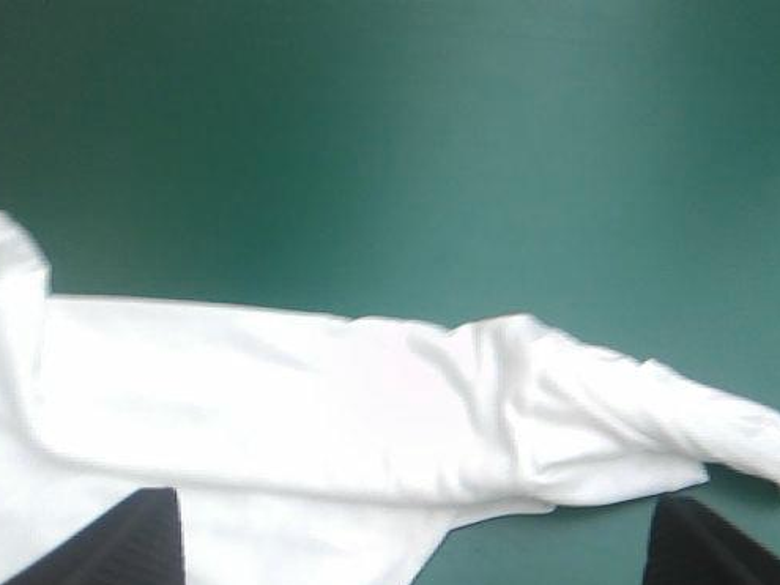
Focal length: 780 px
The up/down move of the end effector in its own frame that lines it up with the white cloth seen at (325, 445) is 140mm down.
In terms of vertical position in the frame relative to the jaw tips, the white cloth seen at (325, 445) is further up.
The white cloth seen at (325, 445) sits 328mm from the gripper's fingertips.
